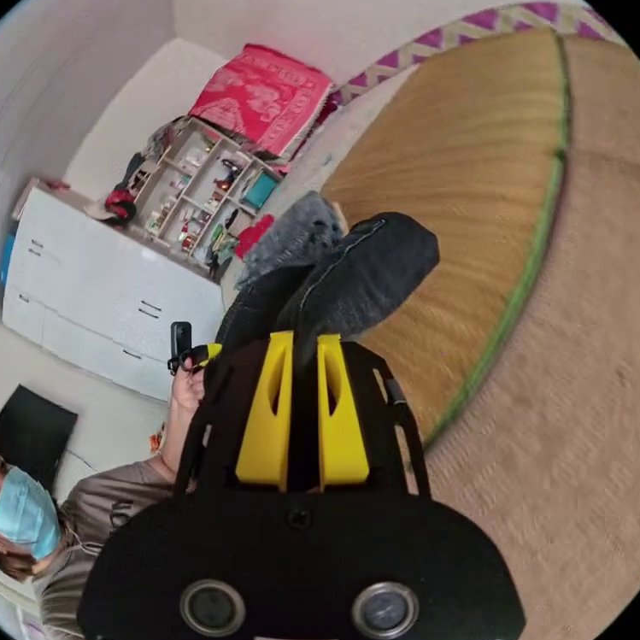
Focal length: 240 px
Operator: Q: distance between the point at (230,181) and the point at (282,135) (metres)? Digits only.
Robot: 0.89
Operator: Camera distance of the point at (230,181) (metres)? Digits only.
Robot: 2.70
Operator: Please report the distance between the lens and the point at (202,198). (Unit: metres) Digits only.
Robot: 2.72
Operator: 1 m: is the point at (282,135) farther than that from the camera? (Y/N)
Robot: Y.
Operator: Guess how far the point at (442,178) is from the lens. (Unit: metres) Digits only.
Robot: 0.57
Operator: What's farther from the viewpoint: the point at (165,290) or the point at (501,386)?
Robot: point at (165,290)
